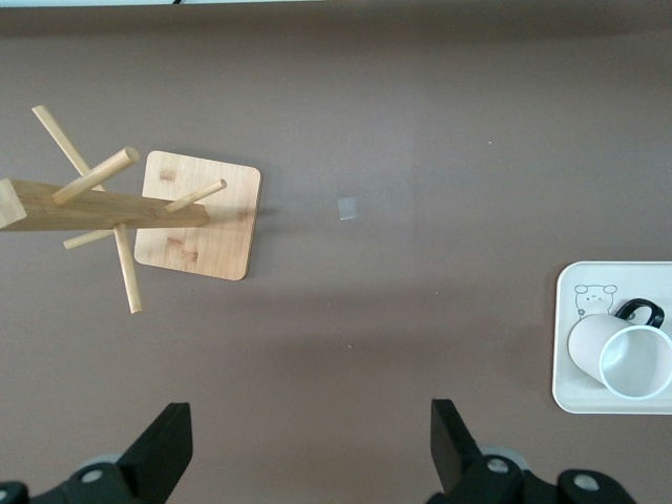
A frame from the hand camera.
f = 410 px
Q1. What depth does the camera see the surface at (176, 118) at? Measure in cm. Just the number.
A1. 57

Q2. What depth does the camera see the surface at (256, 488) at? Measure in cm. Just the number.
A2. 60

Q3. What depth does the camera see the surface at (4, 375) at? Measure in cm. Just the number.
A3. 60

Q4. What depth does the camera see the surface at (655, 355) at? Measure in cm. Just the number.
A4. 52

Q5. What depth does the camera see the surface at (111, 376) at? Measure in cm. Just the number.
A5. 60

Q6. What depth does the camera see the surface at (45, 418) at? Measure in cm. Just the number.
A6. 60

